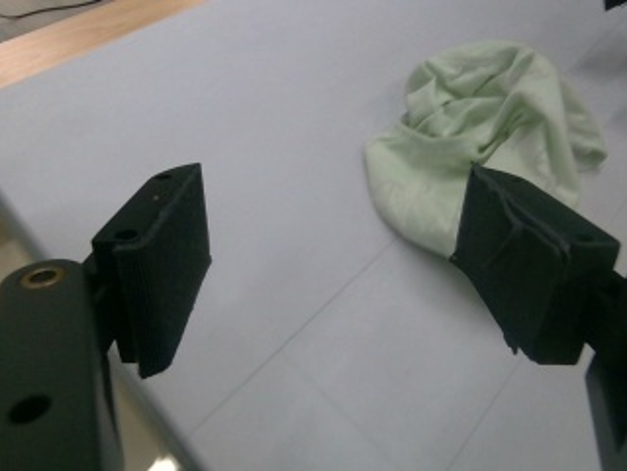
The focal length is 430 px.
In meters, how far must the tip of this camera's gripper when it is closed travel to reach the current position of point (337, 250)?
0.14

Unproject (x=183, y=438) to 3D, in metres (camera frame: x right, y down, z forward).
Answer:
(-0.058, 0.090, 0.186)

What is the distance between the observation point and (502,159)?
26.2 centimetres

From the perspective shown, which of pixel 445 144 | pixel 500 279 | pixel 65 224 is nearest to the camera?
pixel 500 279

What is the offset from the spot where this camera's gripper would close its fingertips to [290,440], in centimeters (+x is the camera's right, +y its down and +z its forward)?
(-1.3, 9.6, 8.1)

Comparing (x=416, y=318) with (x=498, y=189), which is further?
(x=416, y=318)

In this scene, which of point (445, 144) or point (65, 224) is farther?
point (445, 144)

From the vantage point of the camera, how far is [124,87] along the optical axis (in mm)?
323

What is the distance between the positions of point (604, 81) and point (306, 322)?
1.136 ft

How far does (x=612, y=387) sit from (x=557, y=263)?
2.2 centimetres

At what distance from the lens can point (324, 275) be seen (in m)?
0.24

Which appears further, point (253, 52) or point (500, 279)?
point (253, 52)

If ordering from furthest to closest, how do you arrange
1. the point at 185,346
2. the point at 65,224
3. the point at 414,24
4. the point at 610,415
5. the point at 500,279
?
the point at 414,24
the point at 65,224
the point at 185,346
the point at 500,279
the point at 610,415

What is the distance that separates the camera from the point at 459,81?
11.37 inches

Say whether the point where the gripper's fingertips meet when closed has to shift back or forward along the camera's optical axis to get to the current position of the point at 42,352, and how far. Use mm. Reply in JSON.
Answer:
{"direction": "back", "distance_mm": 49}

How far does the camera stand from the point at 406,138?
0.30 meters

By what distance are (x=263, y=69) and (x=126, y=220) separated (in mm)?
293

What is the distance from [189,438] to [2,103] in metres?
0.28

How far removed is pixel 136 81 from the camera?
32.8cm

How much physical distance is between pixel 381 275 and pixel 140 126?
0.20 metres

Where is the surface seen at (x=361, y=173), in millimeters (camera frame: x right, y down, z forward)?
(32, -41, 286)

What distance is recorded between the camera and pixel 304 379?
0.671ft

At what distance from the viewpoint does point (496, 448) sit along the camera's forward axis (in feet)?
0.63

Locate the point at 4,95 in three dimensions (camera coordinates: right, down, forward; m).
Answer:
(-0.232, -0.105, 0.313)

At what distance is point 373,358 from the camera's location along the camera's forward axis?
21.3cm

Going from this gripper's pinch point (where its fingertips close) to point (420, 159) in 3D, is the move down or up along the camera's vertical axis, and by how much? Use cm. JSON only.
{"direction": "up", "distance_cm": 4.7}

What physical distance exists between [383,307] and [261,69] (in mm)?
224
